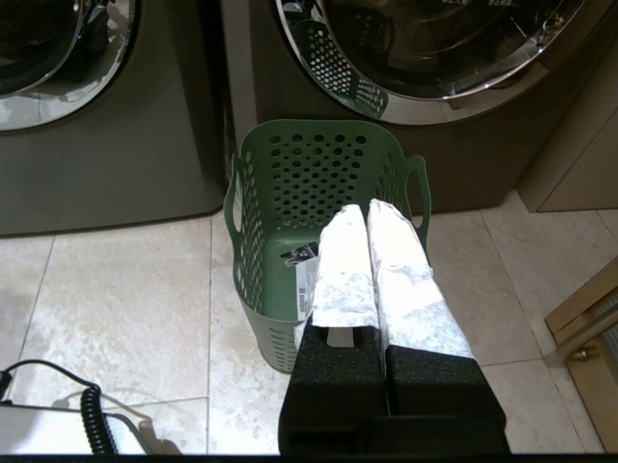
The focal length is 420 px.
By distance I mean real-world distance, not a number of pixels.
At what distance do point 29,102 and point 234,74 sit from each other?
32.4 centimetres

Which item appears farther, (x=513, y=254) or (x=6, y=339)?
(x=513, y=254)

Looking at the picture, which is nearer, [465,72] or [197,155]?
[465,72]

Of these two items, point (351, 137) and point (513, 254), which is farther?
point (513, 254)

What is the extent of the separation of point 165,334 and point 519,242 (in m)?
0.83

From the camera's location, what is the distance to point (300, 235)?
0.96 meters

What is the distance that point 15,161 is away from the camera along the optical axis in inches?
30.30

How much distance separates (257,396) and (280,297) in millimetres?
206

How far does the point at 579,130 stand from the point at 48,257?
1166mm

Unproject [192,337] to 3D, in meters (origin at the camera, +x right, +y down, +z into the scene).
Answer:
(-0.228, 0.210, 0.825)

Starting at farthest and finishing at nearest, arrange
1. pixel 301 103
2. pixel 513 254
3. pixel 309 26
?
pixel 513 254 → pixel 301 103 → pixel 309 26

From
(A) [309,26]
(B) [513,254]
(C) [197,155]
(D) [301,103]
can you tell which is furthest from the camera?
(B) [513,254]

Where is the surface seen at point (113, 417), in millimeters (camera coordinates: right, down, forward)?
(-245, 234, 528)

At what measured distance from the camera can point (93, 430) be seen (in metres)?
0.47

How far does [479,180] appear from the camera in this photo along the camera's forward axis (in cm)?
93.0

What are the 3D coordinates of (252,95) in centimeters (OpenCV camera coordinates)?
(-9.7, -23.4, 71.4)

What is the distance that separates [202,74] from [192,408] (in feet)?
1.92

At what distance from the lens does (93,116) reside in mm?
718

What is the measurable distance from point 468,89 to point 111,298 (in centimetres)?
80.6

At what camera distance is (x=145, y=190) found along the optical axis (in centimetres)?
87.8

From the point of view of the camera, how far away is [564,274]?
93.0cm

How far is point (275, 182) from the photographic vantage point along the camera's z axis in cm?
83.7

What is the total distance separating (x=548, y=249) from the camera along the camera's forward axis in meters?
0.97
